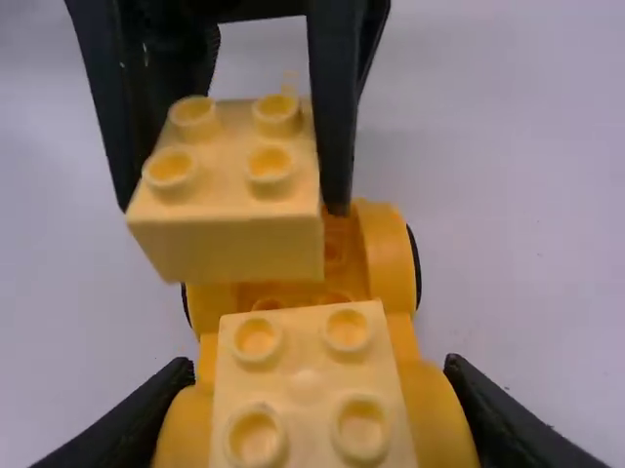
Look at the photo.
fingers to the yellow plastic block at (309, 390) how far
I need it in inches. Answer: 1.2 in from the fingertips.
